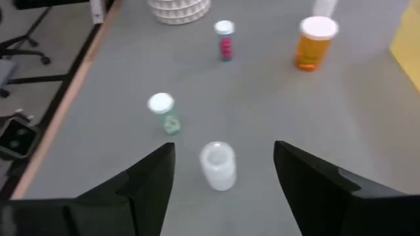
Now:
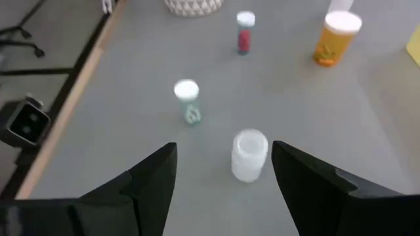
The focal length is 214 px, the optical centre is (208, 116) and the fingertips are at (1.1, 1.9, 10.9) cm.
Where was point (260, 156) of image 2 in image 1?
[228, 166]
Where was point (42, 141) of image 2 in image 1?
[32, 152]
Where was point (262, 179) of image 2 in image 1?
[237, 188]
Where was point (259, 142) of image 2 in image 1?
[225, 154]
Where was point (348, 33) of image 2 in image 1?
[325, 38]
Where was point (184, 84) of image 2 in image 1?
[159, 96]
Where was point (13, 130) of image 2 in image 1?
[2, 144]
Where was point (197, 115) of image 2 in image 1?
[177, 125]
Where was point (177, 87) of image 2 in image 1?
[152, 100]
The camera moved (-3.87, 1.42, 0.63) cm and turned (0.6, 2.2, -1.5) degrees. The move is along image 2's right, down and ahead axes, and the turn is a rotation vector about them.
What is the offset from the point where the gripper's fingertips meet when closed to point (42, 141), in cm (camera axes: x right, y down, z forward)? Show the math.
Match in image 1: (32, 152)
Lens distortion: small
Without the rotation = (32, 152) rotated by (-0.6, -2.2, 1.5) degrees = (16, 151)
Parallax in x = 16 - 42 = -26 px
Pixels from centre = 16 - 208 = -192 px
Depth = (focal length · move right - pixels from centre · move ahead) / parallax = (214 · (-3.87) - (-192) · 0.63) / (-26) = (-828.18 - (-120.96)) / (-26) = -707.22 / (-26) = 27.2 cm
Right of the camera ≈ -21.4 cm
Down from the camera ≈ 3.3 cm
From the fingertips = (right, down, depth) - fingertips = (-21.4, 3.3, 27.2) - (1.1, 1.9, 10.9) = (-22.5, 1.4, 16.3) cm
Between the fingers? no
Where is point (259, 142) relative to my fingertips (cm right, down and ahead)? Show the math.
Match in image 1: (225, 154)
Lens distortion: small
Without the rotation = (225, 154) rotated by (-0.6, -2.2, 1.5) degrees = (216, 157)
Parallax in x = 216 - 259 = -43 px
Pixels from centre = 216 - 208 = 8 px
Depth = (focal length · move right - pixels from centre · move ahead) / parallax = (214 · (-3.87) - 8 · 0.63) / (-43) = (-828.18 - 5.04) / (-43) = -833.22 / (-43) = 19.4 cm
Right of the camera = (x - centre x) · depth / focal length = (259 - 208) · 19.4 / 214 = 4.6 cm
Down from the camera = (y - centre y) · depth / focal length = (142 - 116) · 19.4 / 214 = 2.4 cm
From the fingertips = (right, down, depth) - fingertips = (4.6, 2.4, 19.4) - (1.1, 1.9, 10.9) = (3.5, 0.5, 8.5) cm
Between the fingers? no
